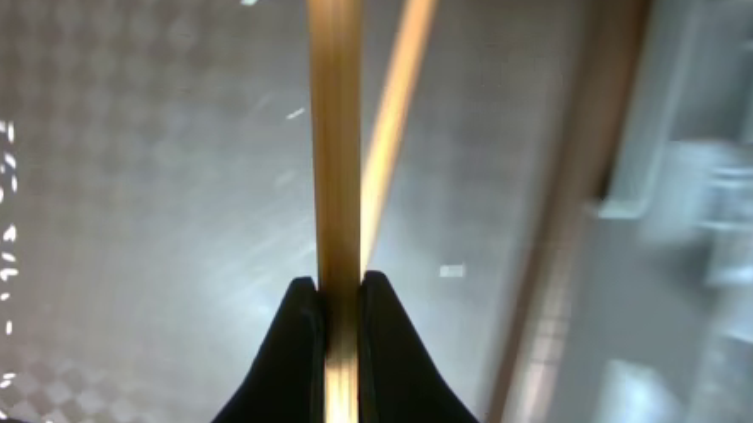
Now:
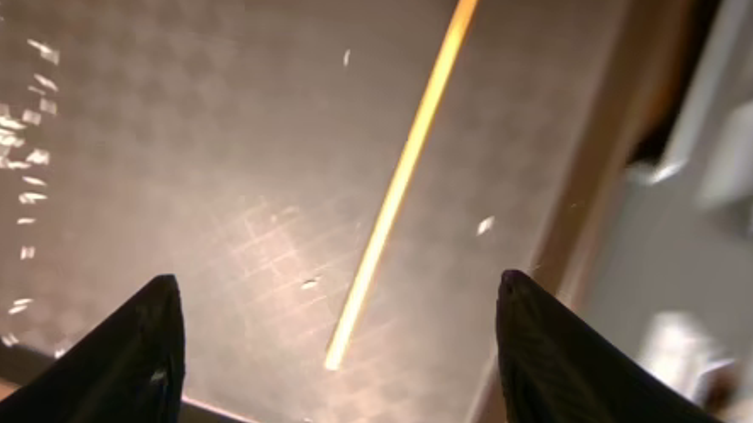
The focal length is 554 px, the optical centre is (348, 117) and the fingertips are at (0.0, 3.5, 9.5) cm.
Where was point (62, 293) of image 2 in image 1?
[46, 365]
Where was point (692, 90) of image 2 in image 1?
[629, 124]
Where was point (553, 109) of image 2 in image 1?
[507, 144]
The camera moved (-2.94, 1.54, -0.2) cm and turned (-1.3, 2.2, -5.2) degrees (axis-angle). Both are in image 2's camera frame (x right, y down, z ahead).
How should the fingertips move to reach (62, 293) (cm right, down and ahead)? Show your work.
Same point in image 1: (46, 365)
Lens distortion: small
With the camera's turn undone = (46, 365) rotated by (1.3, -2.2, 5.2) degrees = (0, 326)
Disparity in x = 0 - 62 = -62 px
Pixels from centre = 0 - 348 = -348 px
Depth = (focal length * move right - pixels from centre * move ahead) / disparity = (554 * (-2.94) - (-348) * (-0.2)) / (-62) = (-1628.76 - 69.6) / (-62) = -1698.36 / (-62) = 27.4 cm
Right of the camera: about -14.3 cm
Down from the camera: about 8.8 cm
From the fingertips = (right, down, depth) - fingertips = (-14.3, 8.8, 27.4) - (0.0, 3.5, 9.5) = (-14.3, 5.3, 17.9) cm
Would closing now pinch that exact spot? no
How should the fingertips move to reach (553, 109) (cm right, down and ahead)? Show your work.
Same point in image 1: (507, 144)
Lens distortion: small
With the camera's turn undone = (507, 144) rotated by (1.3, -2.2, 5.2) degrees = (482, 144)
Disparity in x = 482 - 553 = -71 px
Pixels from centre = 482 - 348 = 134 px
Depth = (focal length * move right - pixels from centre * move ahead) / disparity = (554 * (-2.94) - 134 * (-0.2)) / (-71) = (-1628.76 - (-26.8)) / (-71) = -1601.96 / (-71) = 22.6 cm
Right of the camera = (x - centre x) * depth / focal length = (553 - 348) * 22.6 / 554 = 8.4 cm
Down from the camera = (y - centre y) * depth / focal length = (109 - 117) * 22.6 / 554 = -0.3 cm
From the fingertips = (right, down, depth) - fingertips = (8.4, -0.3, 22.6) - (0.0, 3.5, 9.5) = (8.4, -3.8, 13.1) cm
Would closing now pinch that exact spot? no
